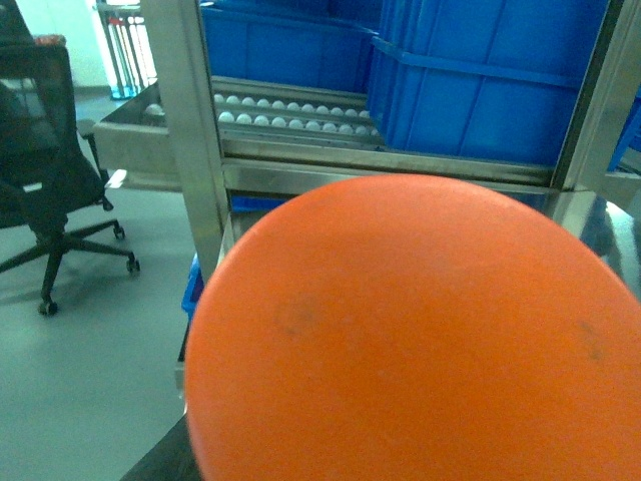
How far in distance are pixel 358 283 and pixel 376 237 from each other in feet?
0.038

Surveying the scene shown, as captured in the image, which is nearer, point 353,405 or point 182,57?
point 353,405

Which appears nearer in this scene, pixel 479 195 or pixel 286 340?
pixel 286 340

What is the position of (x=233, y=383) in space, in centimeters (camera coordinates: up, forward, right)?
(-2.1, 6.4, -1.5)

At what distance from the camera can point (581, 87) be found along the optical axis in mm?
633

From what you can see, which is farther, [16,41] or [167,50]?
[16,41]

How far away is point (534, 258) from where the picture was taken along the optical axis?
8.0 cm

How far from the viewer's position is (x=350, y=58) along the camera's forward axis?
3.590ft

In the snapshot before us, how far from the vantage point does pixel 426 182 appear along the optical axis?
95 mm

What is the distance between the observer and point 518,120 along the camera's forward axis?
0.719 m

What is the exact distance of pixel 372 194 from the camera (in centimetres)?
9.0

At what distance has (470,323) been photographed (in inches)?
2.77

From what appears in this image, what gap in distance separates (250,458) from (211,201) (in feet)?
2.027

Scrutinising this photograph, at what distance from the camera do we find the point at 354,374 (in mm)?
65

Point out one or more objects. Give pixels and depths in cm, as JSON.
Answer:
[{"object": "orange capacitor", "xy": [420, 332], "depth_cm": 6.9}]

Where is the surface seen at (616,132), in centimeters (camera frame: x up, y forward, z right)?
(18.7, 64.2, 46.2)

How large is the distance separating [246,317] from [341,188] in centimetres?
3.8
